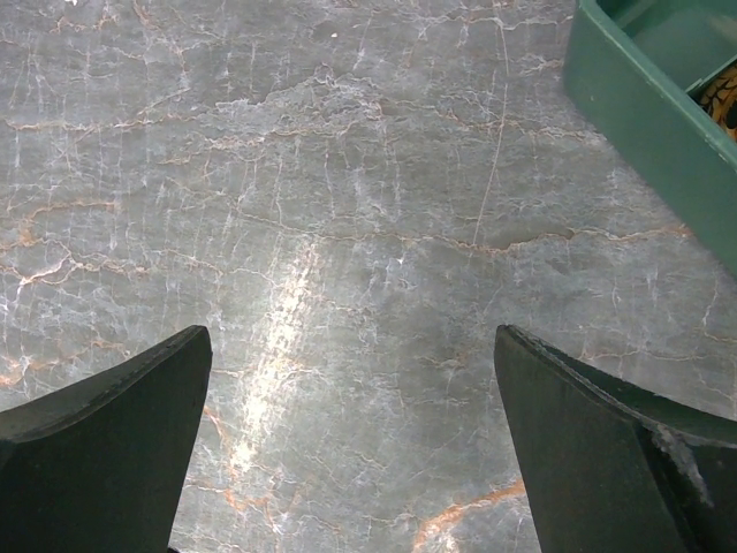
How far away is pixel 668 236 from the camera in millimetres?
230

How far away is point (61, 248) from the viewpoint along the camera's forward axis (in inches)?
11.82

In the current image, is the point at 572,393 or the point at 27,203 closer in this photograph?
the point at 572,393

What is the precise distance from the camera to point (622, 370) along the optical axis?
0.232m

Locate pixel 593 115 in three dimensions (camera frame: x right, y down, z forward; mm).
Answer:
(102, -73, 228)

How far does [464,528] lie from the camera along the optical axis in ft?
0.795

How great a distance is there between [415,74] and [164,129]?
5.86 inches

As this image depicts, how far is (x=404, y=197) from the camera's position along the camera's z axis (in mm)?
257

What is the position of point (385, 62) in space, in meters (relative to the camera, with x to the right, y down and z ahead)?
(0.009, -0.113, 0.263)

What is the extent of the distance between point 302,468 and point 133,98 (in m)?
0.237

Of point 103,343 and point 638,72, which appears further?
point 103,343

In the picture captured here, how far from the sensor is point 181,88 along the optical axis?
0.288 m

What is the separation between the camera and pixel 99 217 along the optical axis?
0.296 m

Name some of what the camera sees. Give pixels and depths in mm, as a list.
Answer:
- green tray (677, 173): 193 mm

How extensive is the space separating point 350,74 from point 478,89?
6.8 centimetres

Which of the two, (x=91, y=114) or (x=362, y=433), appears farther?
(x=91, y=114)

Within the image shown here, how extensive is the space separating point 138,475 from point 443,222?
0.188 metres

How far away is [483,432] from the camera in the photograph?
0.798 feet
